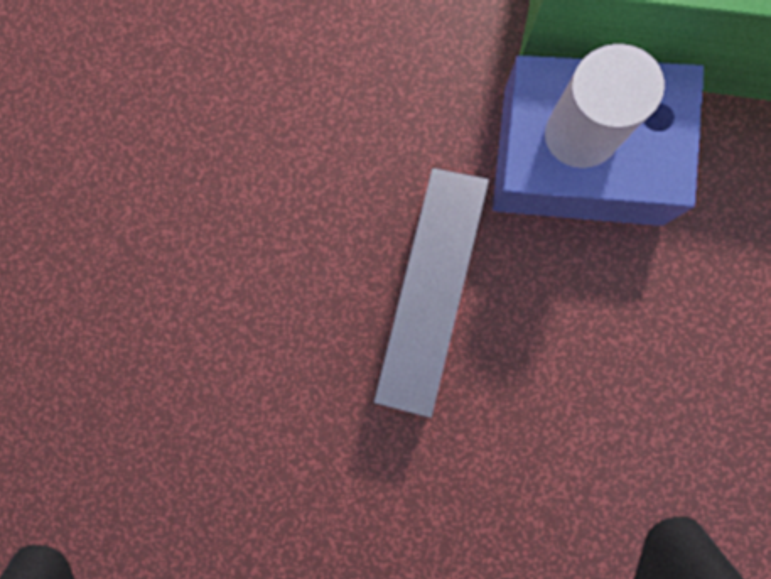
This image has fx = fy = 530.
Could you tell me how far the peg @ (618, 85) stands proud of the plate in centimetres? 3.6
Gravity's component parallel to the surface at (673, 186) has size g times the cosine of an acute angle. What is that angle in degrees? 90
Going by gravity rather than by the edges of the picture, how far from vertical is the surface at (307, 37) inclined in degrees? 90
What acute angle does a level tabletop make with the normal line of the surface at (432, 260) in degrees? 90
